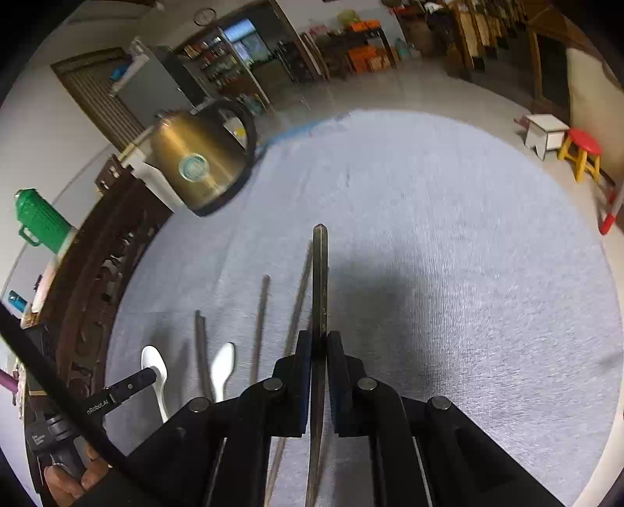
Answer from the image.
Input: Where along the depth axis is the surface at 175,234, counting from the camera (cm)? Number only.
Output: 47.6
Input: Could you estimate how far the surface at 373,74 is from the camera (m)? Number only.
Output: 2.465
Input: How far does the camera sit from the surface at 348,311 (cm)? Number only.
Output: 21.5
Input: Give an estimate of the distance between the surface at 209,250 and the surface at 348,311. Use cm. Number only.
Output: 26.8
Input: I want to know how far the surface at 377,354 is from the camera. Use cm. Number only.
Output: 18.4
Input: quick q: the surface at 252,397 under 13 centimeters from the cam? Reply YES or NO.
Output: YES.
